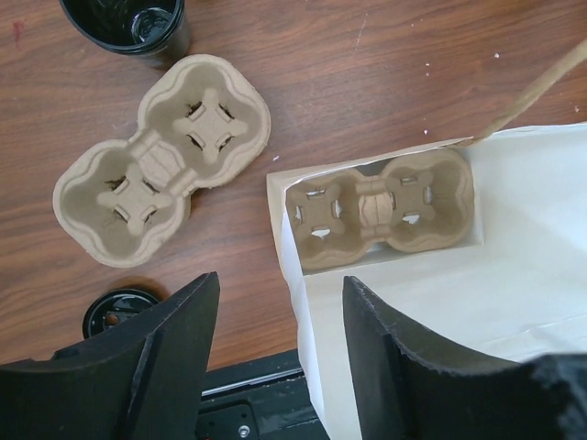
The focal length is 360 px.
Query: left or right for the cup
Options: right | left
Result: left
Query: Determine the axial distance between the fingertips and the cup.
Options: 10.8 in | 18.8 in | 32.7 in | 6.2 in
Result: 10.8 in
